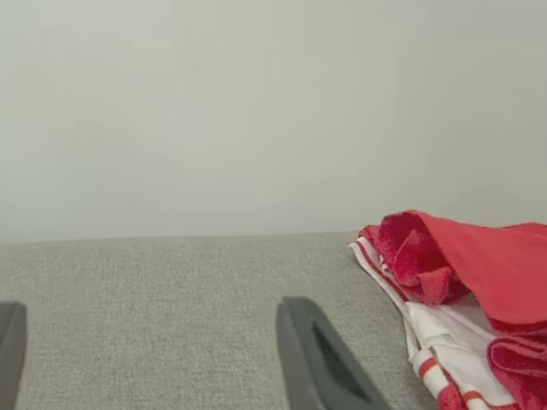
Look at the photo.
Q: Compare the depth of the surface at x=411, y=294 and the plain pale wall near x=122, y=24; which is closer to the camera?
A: The surface at x=411, y=294, it seems.
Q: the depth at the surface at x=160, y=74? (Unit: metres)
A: Close to 0.533 metres.
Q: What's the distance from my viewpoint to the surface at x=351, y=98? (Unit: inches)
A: It's about 22.4 inches away.
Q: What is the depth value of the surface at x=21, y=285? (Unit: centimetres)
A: Roughly 33.0 centimetres.
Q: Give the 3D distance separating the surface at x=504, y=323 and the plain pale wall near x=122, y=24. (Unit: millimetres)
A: approx 382 millimetres
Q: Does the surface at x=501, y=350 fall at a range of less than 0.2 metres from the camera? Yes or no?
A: no
